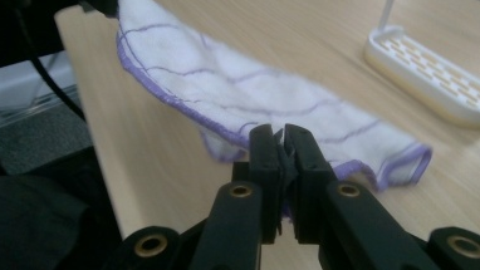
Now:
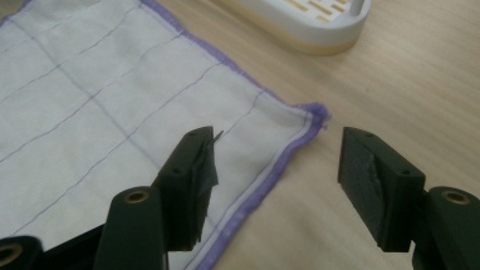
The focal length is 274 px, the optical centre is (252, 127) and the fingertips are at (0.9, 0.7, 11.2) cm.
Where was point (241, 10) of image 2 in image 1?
[403, 85]
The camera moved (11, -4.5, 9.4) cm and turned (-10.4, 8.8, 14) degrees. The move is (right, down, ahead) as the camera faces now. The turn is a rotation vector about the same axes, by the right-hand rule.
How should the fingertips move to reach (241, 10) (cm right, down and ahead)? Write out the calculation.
Same point in image 1: (403, 85)
Lens distortion: small
With the camera's turn undone = (403, 85) rotated by (10.4, -8.8, -14) degrees = (339, 7)
Disparity in x = 339 - 241 = 98 px
Pixels from centre = 339 - 252 = 87 px
Depth = (focal length · move right - pixels from centre · move ahead) / disparity = (274 · 11 - 87 · 9.4) / 98 = (3014 - 817.8) / 98 = 2196.2 / 98 = 22.4 cm
Right of the camera = (x - centre x) · depth / focal length = (241 - 252) · 22.4 / 274 = -0.9 cm
Down from the camera = (y - centre y) · depth / focal length = (10 - 127) · 22.4 / 274 = -9.6 cm
Offset = (right, down, depth) - fingertips = (-0.9, -9.6, 22.4) - (0.9, 0.7, 11.2) = (-1.8, -10.3, 11.2) cm
Would closing now pinch that exact spot? no
